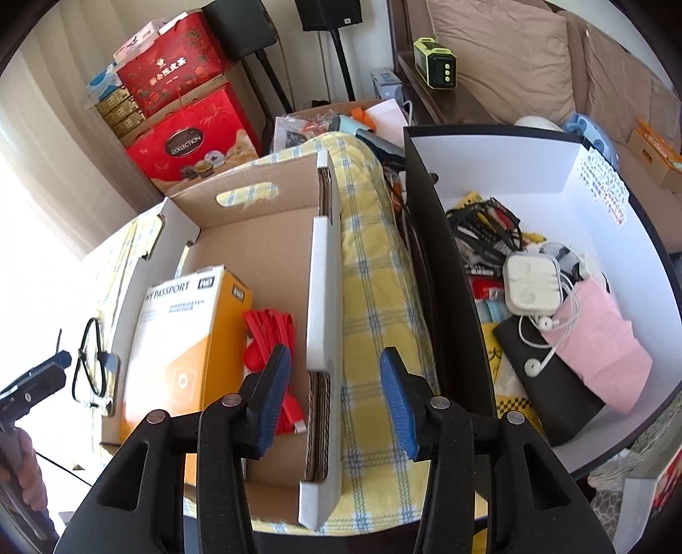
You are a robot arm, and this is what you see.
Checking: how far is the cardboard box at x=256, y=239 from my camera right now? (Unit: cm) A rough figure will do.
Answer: About 25 cm.
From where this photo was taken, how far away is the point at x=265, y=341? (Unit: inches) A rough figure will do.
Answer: 6 in or so.
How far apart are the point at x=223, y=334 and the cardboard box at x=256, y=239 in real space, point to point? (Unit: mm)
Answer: Somewhere around 121 mm.
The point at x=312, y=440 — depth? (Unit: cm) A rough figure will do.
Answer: Estimated at 11 cm.
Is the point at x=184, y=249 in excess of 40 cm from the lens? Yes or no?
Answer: no
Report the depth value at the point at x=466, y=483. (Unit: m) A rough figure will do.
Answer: Estimated at 0.04 m.
